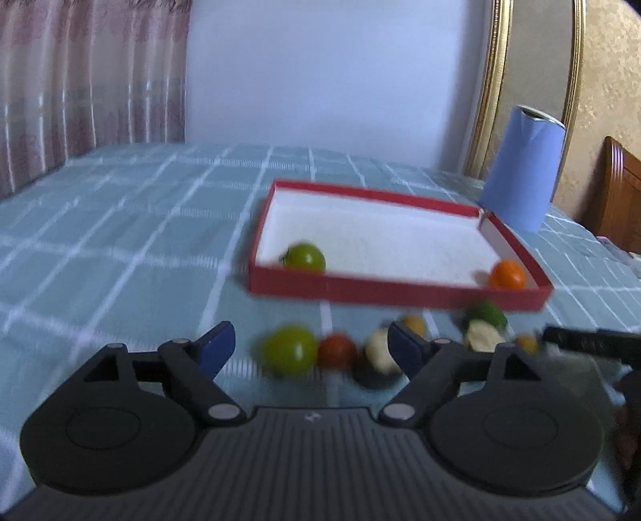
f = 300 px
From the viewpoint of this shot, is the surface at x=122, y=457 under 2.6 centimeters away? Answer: No.
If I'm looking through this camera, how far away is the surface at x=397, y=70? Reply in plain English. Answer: Roughly 92.5 centimeters.
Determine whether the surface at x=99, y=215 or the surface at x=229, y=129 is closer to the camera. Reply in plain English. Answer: The surface at x=99, y=215 is closer to the camera.
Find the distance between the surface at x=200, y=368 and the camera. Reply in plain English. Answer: It's about 7.9 centimeters away.
